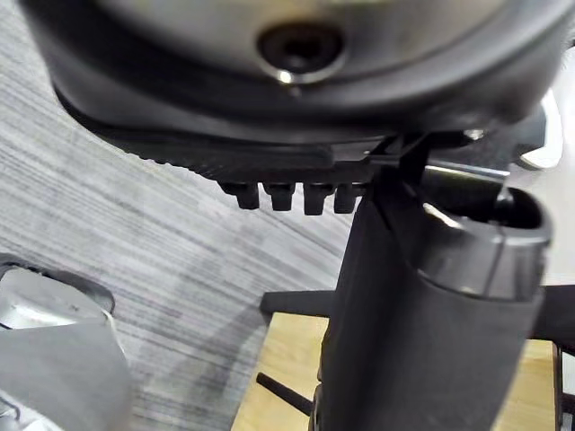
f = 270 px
Operator: In three-dimensional space, how far apart are the spot at column 478, row 255 and the spot at column 343, row 358 in meters? Round it.
Robot: 0.04 m
Operator: I'm wondering how far the spot at column 95, row 277 is from the spot at column 392, row 152. (Unit: meters) Round it.
Robot: 0.65 m
Operator: which one is more distant the spot at column 92, row 195 or the spot at column 392, row 152
Robot: The spot at column 92, row 195
